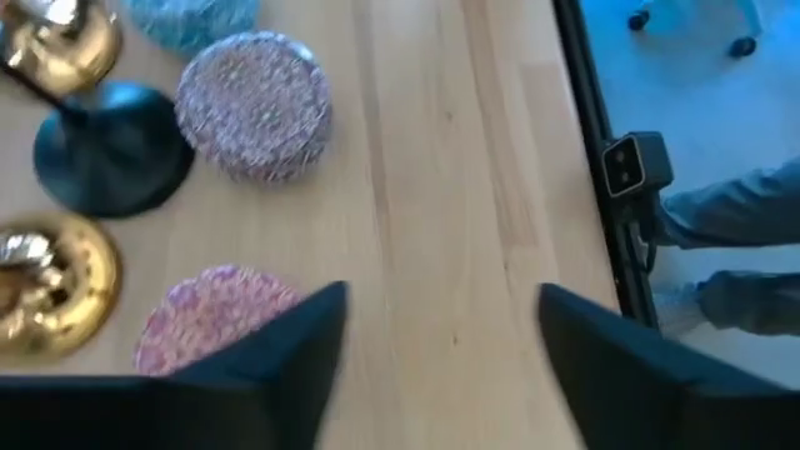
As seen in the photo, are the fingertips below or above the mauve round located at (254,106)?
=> In the photo, the fingertips are below the mauve round located at (254,106).
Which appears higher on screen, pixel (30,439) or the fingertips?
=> In the shot, the fingertips appear higher than pixel (30,439).
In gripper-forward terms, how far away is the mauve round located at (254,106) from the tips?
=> That'd be 7.8 centimeters.
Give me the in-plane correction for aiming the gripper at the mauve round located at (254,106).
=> 7.3 centimeters to the left and 4.6 centimeters up, then it's aligned.
